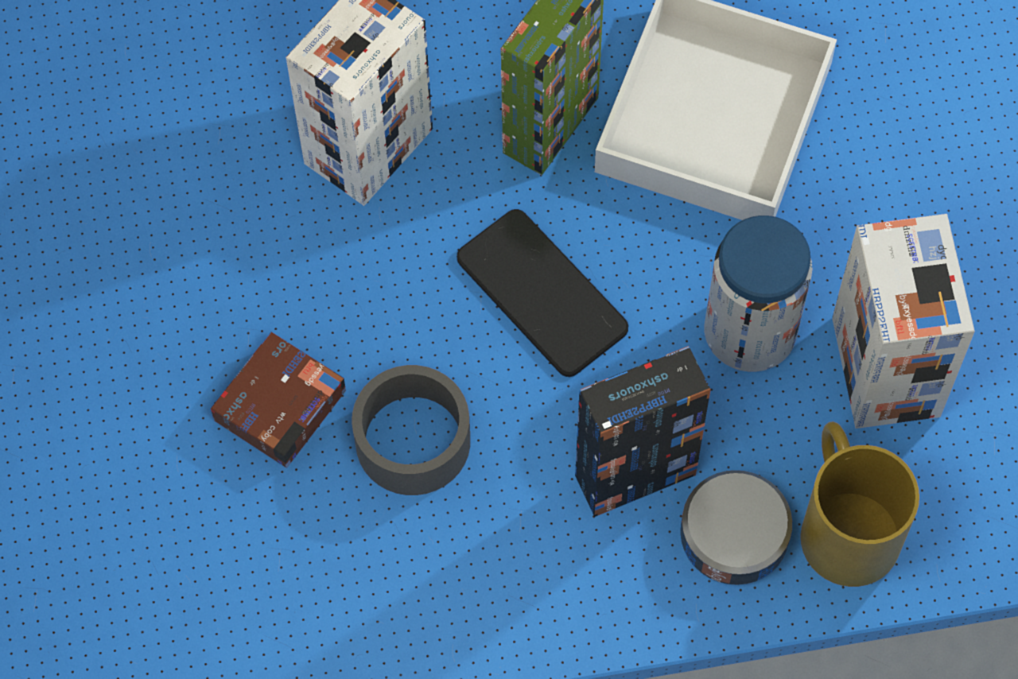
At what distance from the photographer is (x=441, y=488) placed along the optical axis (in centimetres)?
200.5

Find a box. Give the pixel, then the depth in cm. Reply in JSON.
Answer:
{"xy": [278, 399], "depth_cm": 200.6}

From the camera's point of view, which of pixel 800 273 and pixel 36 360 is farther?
pixel 36 360

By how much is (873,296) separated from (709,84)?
338 millimetres

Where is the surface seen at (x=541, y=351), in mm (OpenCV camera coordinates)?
(26, 9, 2045)

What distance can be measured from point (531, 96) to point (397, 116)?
11.7 cm

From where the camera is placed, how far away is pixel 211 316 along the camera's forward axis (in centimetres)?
206.6

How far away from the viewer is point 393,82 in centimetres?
199.3

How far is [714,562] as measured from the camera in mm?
1943

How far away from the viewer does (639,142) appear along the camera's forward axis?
6.969ft

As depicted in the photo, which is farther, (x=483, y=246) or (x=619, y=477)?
(x=483, y=246)

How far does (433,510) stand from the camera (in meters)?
1.998

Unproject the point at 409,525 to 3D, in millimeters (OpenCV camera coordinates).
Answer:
(-78, 146, 1992)

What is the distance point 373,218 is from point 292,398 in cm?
18.5

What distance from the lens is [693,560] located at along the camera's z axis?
1966mm

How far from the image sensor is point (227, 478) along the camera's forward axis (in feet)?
6.593

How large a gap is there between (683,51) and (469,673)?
574 millimetres
